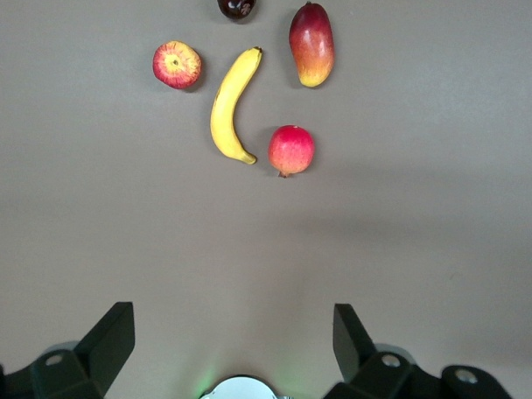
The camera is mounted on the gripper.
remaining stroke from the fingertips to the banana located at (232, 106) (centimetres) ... 41
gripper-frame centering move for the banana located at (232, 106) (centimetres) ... 3 to the left; 17 up
